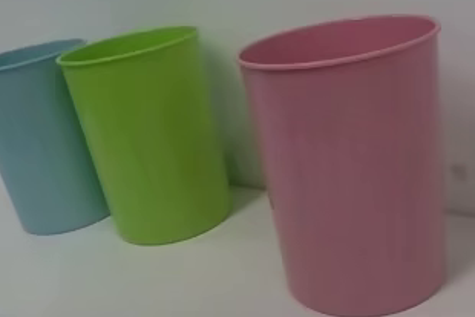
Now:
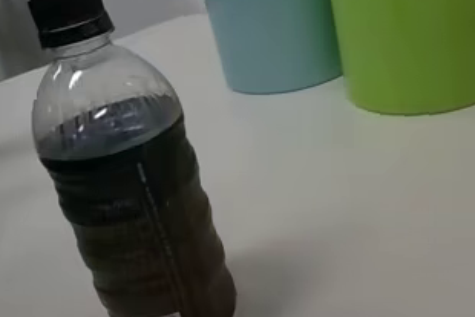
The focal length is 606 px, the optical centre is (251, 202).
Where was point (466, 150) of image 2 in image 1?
[193, 269]
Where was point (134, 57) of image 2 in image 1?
out of view
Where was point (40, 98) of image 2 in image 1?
out of view
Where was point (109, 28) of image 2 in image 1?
out of view
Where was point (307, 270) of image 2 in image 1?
out of view
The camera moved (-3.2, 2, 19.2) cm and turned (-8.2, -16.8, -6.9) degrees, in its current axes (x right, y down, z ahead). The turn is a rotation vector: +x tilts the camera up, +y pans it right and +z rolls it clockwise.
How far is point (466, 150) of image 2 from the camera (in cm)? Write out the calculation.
In image 1: (193, 269)
Lens distortion: small
With the camera's turn undone = (193, 269) rotated by (8.2, 16.8, 6.9) degrees = (370, 185)
Disparity in x = 370 − 466 = -96 px
Pixels from centre = 370 − 251 = 119 px
Depth = (focal length × move right − pixels from centre × move ahead) / disparity = (606 × (-3.2) − 119 × 19.2) / (-96) = (-1939.2 − 2284.8) / (-96) = -4224 / (-96) = 44.0 cm
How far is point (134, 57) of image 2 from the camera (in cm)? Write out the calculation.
In image 1: out of view, so can't triangulate
Depth ≈ 26.4 cm
